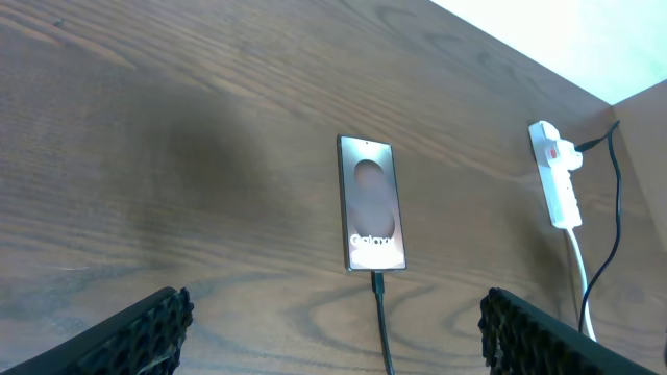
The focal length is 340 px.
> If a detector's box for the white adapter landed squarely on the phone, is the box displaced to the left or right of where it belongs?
Left
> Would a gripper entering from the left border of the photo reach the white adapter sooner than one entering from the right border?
No
